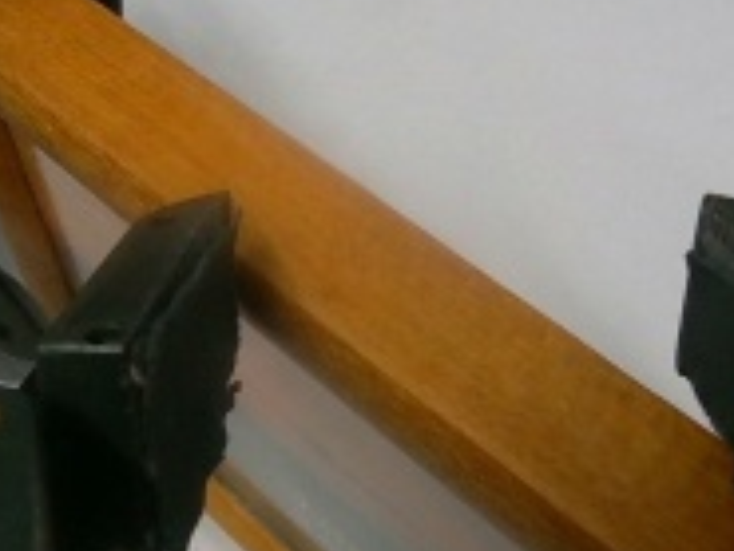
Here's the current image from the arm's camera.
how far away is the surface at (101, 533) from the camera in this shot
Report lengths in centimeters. 7.3 centimeters
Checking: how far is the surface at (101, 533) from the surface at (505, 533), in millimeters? 40 millimeters
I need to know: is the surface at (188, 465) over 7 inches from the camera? no
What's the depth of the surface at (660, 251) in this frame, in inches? 10.0 inches
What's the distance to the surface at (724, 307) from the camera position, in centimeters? 8.8 centimeters
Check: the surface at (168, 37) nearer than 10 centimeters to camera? no
